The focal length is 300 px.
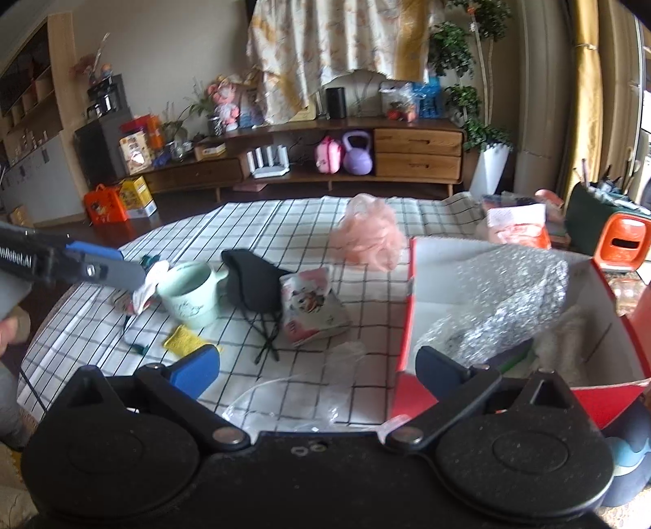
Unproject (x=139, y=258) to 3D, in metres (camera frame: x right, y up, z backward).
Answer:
(-0.419, 0.045, -0.616)

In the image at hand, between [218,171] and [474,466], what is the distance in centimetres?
208.7

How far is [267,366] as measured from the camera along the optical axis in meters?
0.362

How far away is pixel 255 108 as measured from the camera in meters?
1.812

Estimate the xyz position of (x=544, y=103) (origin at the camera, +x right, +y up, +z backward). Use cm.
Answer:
(121.1, 93.9, -109.0)

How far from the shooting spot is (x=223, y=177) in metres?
1.888

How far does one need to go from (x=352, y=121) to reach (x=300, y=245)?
1436 mm

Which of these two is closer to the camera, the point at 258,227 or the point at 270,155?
the point at 258,227

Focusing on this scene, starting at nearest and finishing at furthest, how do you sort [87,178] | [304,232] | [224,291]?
[224,291]
[304,232]
[87,178]

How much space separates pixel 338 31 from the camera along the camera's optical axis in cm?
134.9

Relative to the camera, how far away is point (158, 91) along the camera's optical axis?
1.837 m

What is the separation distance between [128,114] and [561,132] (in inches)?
123.20

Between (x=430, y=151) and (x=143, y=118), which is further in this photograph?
(x=143, y=118)

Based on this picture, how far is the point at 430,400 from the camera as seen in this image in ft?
0.727

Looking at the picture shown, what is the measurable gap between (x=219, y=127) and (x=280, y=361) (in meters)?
1.953

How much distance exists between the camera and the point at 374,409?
30.1 centimetres

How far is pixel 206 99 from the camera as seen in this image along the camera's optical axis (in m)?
1.811
